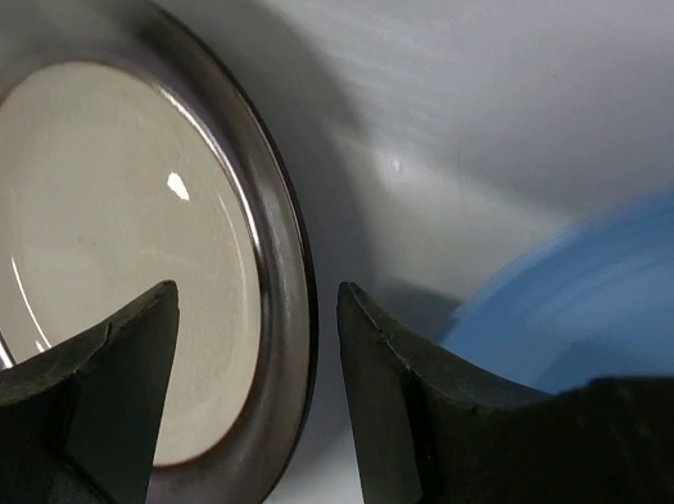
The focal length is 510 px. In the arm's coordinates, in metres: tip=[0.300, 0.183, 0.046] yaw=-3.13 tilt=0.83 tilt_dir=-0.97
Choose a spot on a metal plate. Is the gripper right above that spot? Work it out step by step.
Metal plate: pixel (202, 495)
Going straight down, the gripper lands at: (274, 282)
Offset right in the picture ≈ -0.031 m
Offset up in the picture ≈ -0.089 m
Picture right, in the arm's axes = (cos(yaw), sin(yaw)) = (cos(-3.13), sin(-3.13)) = (-1.000, -0.012)
Picture up, in the arm's axes = (-sin(yaw), cos(yaw)) = (0.012, -1.000)
Move = offset right * picture right + offset up * picture up = -0.031 * (-1.000, -0.012) + (-0.089) * (0.012, -1.000) = (0.030, 0.089) m
Goal = tip + move = (0.300, 0.183) + (0.030, 0.089) = (0.330, 0.272) m
Length of the move = sqrt(0.030^2 + 0.089^2) = 0.094 m
Lined up (within 0.02 m)? 0.094 >= 0.02, so no
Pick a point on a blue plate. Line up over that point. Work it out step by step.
Blue plate: pixel (580, 312)
Going straight down, the gripper lands at: (274, 282)
Offset right in the picture ≈ 0.082 m
Offset up in the picture ≈ 0.002 m
Picture right, in the arm's axes = (cos(yaw), sin(yaw)) = (cos(-3.13), sin(-3.13)) = (-1.000, -0.012)
Picture up, in the arm's axes = (-sin(yaw), cos(yaw)) = (0.012, -1.000)
Move = offset right * picture right + offset up * picture up = 0.082 * (-1.000, -0.012) + 0.002 * (0.012, -1.000) = (-0.082, -0.003) m
Goal = tip + move = (0.300, 0.183) + (-0.082, -0.003) = (0.218, 0.180) m
Length of the move = sqrt((-0.082)^2 + (-0.003)^2) = 0.082 m
Lined up before the move (within 0.02 m)? 0.082 >= 0.02, so no
